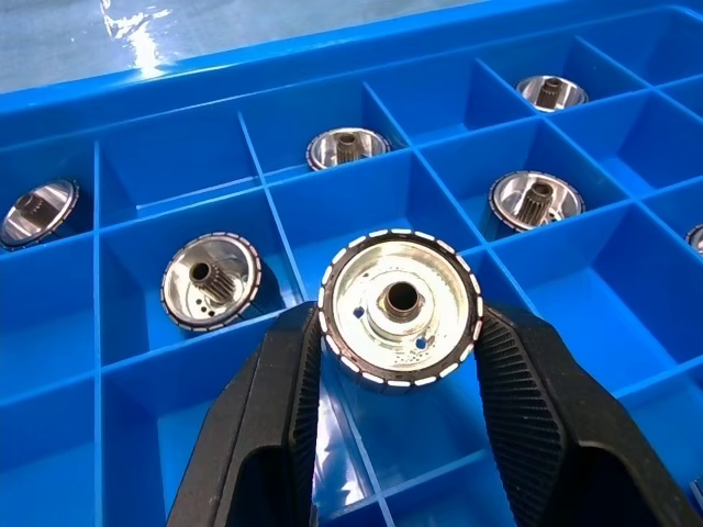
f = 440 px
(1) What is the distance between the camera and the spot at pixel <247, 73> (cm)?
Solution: 16.0 centimetres
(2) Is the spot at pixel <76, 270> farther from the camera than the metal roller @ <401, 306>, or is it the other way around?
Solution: the spot at pixel <76, 270>
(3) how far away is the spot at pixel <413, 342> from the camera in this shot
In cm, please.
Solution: 9.3 centimetres
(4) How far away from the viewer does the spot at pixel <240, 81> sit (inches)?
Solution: 6.3 inches
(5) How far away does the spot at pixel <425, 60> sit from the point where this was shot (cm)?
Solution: 18.1 centimetres
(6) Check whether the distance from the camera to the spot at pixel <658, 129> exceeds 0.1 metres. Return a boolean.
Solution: true
